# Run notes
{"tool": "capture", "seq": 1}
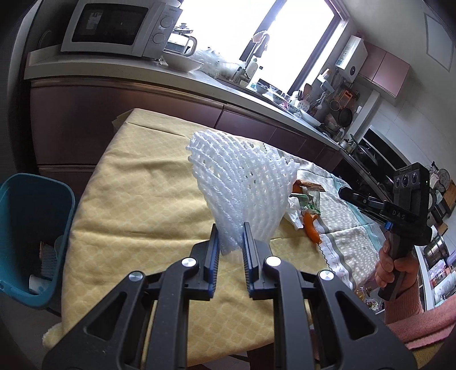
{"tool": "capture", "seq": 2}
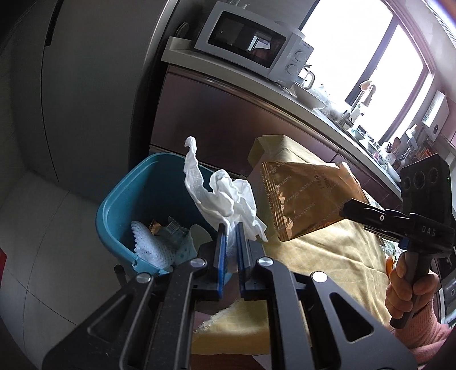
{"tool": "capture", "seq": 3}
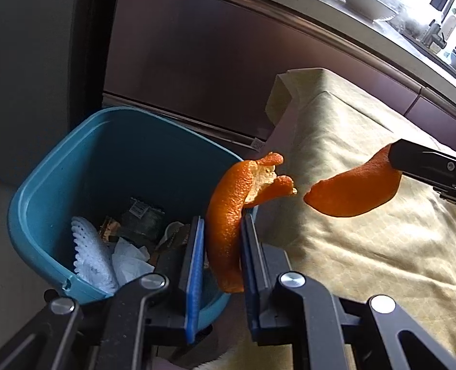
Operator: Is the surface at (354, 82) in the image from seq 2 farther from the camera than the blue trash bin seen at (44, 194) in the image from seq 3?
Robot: yes
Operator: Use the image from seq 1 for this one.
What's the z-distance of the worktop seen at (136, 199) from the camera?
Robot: around 7.2 inches
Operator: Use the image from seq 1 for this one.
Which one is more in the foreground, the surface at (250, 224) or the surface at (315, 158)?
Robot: the surface at (250, 224)
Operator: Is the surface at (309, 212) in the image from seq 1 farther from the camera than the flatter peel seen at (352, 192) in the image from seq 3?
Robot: yes
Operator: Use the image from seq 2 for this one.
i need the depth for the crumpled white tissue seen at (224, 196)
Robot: around 5.0 inches
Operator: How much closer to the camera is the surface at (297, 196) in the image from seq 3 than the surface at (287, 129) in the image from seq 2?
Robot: 12.7 inches
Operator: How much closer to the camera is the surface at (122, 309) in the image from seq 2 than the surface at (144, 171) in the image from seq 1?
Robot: 6.7 inches
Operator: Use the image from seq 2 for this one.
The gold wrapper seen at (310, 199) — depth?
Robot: around 6.6 inches
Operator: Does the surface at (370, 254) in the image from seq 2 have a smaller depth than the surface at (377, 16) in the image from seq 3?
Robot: yes
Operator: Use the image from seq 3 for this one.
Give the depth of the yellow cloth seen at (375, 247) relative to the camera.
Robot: around 8.7 inches
